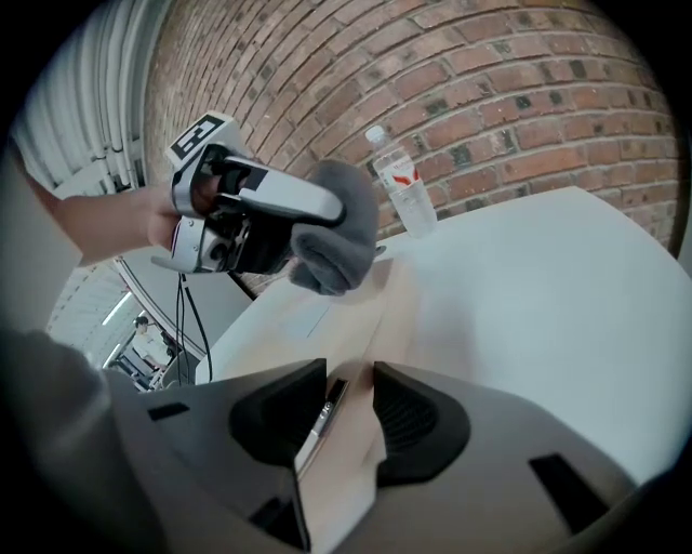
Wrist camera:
**how far away is the board seen at (313,326) from the camera in this shot
(Unit: meters)**
0.159

**Could you estimate how far the surface at (435,328) is from the camera (meters)?**
0.158

**depth of the surface at (444,225)
(Unit: meters)**
0.305

**As seen in the photo, which lies farther from the camera: the surface at (346,313) or the surface at (406,213)?**
surface at (406,213)

